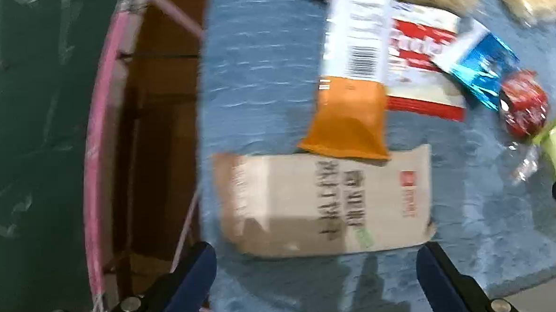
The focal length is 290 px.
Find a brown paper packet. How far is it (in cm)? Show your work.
Pixel: (324, 203)
Edges: (220, 207), (431, 197)
Size in the image = sqrt((431 - 220)**2 + (207 - 197)**2) = 211 px
True size ~ 12.6 cm
Distance = focal length * true size / size in the image = 290 * 12.6 / 211 = 17.3 cm
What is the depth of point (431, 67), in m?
0.168
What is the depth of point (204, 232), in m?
0.172
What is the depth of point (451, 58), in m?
0.163
